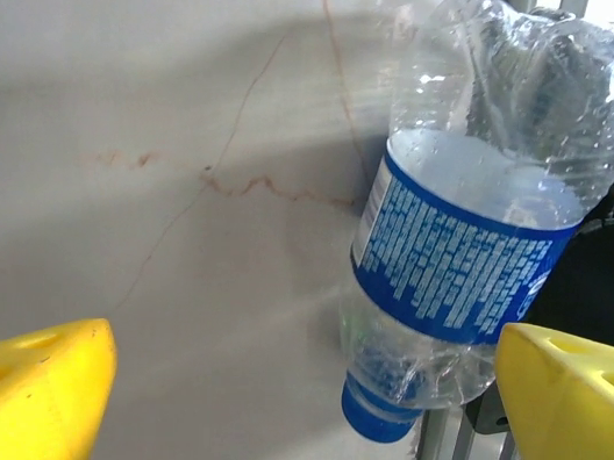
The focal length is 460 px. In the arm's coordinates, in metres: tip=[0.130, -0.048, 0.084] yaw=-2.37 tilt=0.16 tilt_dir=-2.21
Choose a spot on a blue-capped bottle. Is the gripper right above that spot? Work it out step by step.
Blue-capped bottle: pixel (479, 239)
Spot straight below the gripper: (275, 190)
Gap right in the picture ≈ 0.044 m
Gap up in the picture ≈ 0.011 m (measured parallel to the ground, though from here the point appears below the landing spot)
Picture right, in the arm's axes = (cos(yaw), sin(yaw)) = (cos(-2.37), sin(-2.37)) = (-0.717, -0.697)
Picture up, in the arm's axes = (-sin(yaw), cos(yaw)) = (0.697, -0.717)
Move = gap right × picture right + gap up × picture up = 0.044 × (-0.717, -0.697) + 0.011 × (0.697, -0.717) = (-0.024, -0.039) m
Goal = tip + move = (0.130, -0.048) + (-0.024, -0.039) = (0.106, -0.087) m
Length of the move = √((-0.024)² + (-0.039)²) = 0.046 m
Lined up (within 0.02 m)? 0.046 ≥ 0.02, so no
